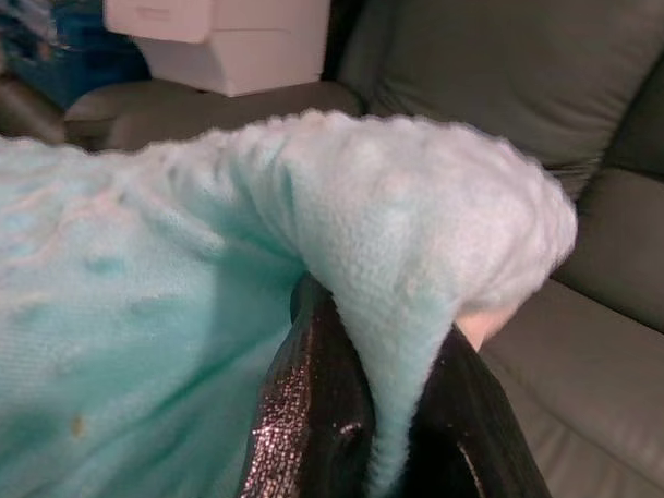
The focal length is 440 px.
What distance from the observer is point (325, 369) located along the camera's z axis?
6.1 centimetres

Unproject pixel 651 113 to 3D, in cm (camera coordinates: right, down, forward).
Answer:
(59.3, -25.1, 83.3)

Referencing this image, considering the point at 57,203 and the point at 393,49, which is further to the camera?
the point at 393,49

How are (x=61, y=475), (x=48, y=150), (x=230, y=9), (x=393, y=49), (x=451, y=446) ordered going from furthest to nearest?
1. (x=393, y=49)
2. (x=230, y=9)
3. (x=48, y=150)
4. (x=61, y=475)
5. (x=451, y=446)

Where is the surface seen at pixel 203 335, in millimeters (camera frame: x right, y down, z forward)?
(-31, 21, 106)

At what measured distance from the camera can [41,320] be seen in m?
0.094

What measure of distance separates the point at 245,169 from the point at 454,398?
70 mm

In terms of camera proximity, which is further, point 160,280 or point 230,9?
point 230,9

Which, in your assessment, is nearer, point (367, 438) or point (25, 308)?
point (367, 438)

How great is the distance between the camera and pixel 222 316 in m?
0.108

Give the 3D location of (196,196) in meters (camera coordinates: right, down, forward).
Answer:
(-0.034, -0.013, 0.112)

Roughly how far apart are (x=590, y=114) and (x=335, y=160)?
95.1 cm

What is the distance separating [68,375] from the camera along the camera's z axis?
0.093 m

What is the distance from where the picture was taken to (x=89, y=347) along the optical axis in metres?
0.096

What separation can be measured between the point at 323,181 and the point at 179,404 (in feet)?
0.202

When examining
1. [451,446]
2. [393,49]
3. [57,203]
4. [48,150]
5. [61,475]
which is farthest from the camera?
[393,49]

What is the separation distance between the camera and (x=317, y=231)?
75mm

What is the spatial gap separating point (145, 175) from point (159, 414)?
6.9 centimetres

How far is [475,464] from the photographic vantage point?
0.056 meters

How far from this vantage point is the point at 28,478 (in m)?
0.092

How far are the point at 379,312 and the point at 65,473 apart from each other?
0.262ft

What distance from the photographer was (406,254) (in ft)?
0.215
